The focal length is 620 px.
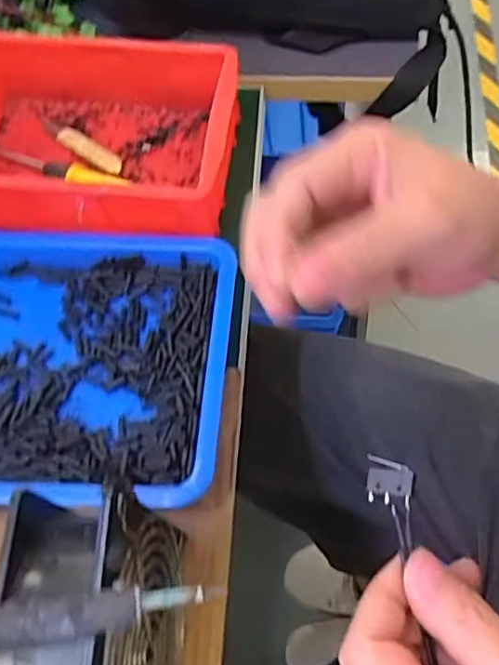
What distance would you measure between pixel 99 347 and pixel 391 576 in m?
0.238

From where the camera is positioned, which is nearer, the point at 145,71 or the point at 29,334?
the point at 29,334

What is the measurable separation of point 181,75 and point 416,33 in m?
0.197

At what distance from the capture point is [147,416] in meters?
0.383

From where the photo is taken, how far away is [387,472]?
255 mm

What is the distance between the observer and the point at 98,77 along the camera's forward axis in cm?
48.4

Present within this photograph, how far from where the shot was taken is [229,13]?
19.84 inches

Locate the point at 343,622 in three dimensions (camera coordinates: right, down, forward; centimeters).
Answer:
(13.0, 39.0, 81.6)

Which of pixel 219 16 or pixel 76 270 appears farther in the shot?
pixel 219 16

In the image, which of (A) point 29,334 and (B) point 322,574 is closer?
(A) point 29,334

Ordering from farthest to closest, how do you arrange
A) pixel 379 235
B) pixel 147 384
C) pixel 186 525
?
1. pixel 147 384
2. pixel 186 525
3. pixel 379 235

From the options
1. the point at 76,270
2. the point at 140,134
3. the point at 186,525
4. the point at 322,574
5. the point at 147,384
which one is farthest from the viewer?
the point at 322,574

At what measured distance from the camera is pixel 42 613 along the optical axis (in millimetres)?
209

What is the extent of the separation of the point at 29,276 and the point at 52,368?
0.236 feet

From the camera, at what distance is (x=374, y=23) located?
1.619 feet

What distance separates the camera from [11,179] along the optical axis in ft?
1.338

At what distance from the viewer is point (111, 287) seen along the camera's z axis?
43.3 centimetres

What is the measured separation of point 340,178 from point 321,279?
49 millimetres

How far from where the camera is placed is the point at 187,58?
1.490ft

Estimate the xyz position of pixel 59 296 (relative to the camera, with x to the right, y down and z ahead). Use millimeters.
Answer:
(-120, -23, 433)

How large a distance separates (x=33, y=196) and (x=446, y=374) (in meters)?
0.334

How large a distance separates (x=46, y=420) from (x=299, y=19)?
35.8 centimetres

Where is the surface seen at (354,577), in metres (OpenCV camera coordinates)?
(0.129, 0.294, 0.726)
